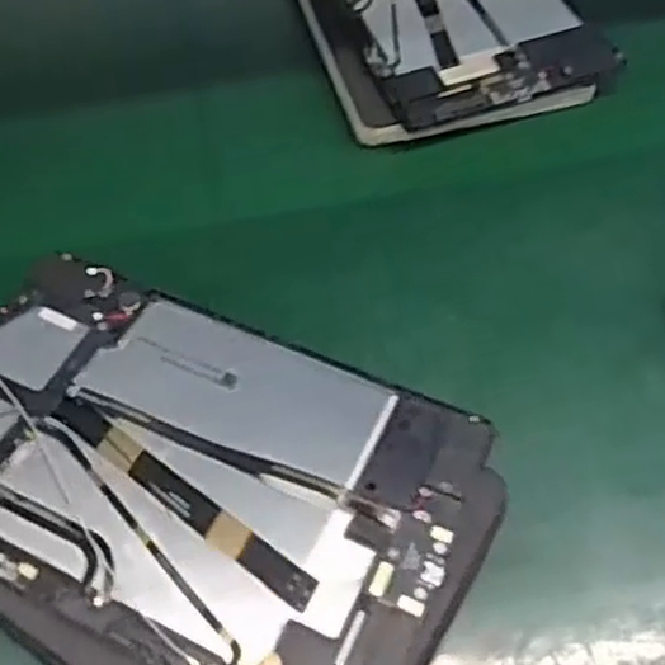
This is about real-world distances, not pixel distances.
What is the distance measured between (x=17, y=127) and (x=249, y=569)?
0.34 m

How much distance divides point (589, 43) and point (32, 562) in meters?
0.44

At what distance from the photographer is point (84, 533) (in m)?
0.38

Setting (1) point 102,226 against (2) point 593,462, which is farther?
(1) point 102,226

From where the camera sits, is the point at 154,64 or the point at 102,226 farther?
the point at 154,64

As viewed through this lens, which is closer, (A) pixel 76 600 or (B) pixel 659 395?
(A) pixel 76 600

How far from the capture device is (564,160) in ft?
1.87

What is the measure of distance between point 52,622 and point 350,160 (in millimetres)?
324

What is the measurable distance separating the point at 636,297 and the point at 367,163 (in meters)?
0.18

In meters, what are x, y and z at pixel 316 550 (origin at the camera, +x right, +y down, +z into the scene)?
(-0.007, 0.084, 0.371)

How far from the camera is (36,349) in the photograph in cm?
42.9

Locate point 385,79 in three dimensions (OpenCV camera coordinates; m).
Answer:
(0.032, -0.157, 0.542)

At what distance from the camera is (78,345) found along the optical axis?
431 millimetres

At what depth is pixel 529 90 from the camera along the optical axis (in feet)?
1.76

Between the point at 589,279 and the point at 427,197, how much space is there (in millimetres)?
118

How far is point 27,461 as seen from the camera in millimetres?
394

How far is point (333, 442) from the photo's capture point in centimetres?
39.7

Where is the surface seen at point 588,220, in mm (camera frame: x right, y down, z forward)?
(146, -66, 520)

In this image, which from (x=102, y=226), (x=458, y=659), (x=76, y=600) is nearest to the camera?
(x=76, y=600)

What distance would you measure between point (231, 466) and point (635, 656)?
18.5 cm

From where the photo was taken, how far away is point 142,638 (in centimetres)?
35.0

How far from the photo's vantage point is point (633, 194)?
53.3cm

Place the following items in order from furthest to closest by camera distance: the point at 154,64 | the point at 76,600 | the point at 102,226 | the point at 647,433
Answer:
the point at 154,64 > the point at 102,226 > the point at 647,433 > the point at 76,600
